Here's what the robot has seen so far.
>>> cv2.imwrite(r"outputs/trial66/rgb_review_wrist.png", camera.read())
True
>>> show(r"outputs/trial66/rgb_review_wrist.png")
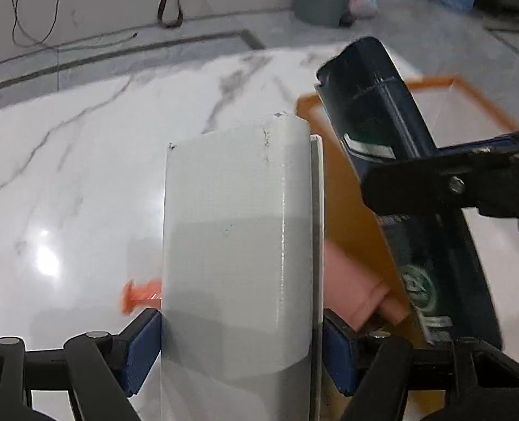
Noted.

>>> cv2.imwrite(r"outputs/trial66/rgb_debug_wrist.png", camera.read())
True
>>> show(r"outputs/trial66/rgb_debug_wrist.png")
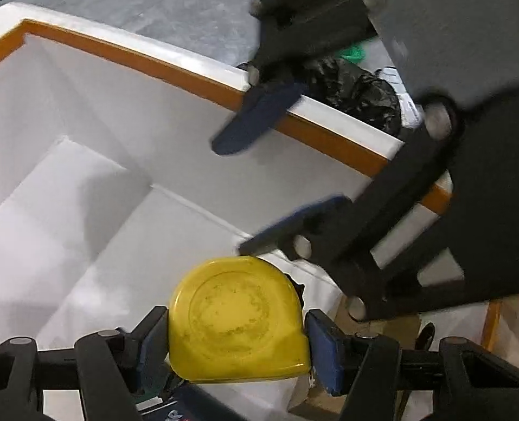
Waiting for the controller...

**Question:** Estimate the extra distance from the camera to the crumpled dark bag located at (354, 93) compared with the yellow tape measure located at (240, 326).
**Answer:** 49.9 centimetres

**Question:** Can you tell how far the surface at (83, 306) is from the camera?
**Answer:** 22.3 centimetres

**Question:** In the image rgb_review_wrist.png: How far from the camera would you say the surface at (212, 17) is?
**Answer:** 169.3 centimetres

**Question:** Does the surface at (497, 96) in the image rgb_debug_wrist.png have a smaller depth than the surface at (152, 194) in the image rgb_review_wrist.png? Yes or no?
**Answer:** yes

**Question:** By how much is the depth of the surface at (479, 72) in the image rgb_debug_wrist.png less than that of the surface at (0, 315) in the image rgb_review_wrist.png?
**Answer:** 22.8 centimetres

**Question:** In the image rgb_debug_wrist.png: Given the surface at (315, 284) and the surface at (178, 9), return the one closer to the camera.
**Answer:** the surface at (315, 284)

